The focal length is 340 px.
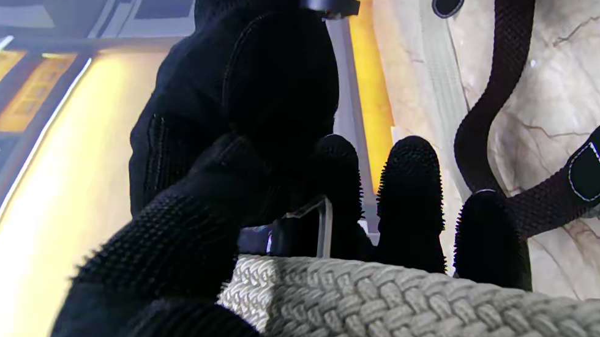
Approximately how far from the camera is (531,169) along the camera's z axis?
24.1 cm

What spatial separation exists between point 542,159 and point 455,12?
19.7 centimetres

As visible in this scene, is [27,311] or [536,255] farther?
[27,311]

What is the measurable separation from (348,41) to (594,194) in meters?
0.697

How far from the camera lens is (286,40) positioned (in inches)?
5.37

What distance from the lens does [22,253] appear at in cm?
48.0

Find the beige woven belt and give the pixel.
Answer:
(425, 327)

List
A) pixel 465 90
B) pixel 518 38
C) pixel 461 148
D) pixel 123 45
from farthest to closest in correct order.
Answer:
pixel 123 45 → pixel 465 90 → pixel 461 148 → pixel 518 38

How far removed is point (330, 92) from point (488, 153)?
0.198 meters

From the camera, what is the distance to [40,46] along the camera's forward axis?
76.9cm

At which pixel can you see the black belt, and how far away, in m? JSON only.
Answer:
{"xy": [504, 83], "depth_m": 0.244}

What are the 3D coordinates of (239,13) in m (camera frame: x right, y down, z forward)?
(-0.022, -0.056, 0.128)

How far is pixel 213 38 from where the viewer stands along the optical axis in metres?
0.126

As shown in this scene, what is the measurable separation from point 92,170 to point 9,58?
390 mm

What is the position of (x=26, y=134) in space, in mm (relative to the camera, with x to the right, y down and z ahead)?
(-474, -57, 609)

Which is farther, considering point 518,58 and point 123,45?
point 123,45

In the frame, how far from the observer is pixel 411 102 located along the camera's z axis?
0.549 metres

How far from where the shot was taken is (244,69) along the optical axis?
0.417ft

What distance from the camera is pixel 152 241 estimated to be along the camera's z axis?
0.069 m
